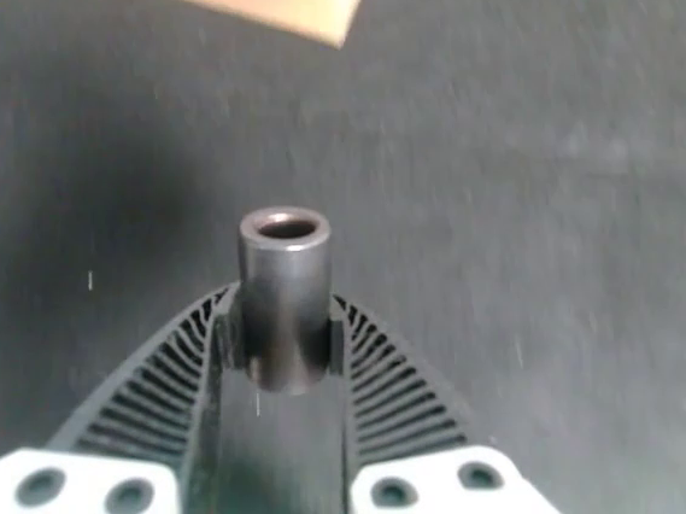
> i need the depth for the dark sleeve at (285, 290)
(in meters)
0.11
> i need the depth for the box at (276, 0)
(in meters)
0.26
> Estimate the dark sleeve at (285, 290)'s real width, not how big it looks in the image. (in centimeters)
2
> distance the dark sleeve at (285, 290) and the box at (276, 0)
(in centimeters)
18
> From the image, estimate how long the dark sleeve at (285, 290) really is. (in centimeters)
4
